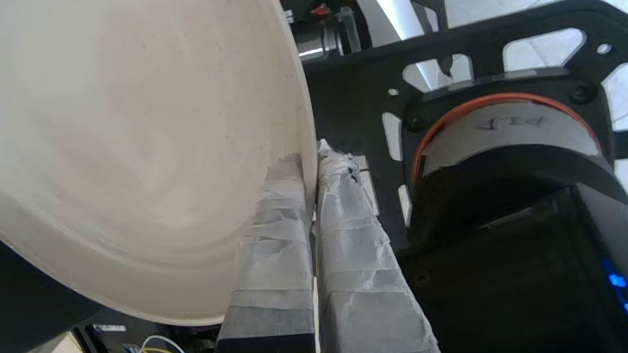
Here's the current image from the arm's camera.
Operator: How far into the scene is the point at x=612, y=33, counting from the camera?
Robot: around 21.6 centimeters
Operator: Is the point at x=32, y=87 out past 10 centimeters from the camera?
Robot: yes
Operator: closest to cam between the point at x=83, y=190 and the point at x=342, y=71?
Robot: the point at x=83, y=190
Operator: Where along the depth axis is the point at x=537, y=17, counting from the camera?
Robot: around 22.4 centimeters
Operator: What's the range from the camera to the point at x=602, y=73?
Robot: around 22.1 centimeters
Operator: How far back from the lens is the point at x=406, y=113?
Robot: around 25.0 centimeters
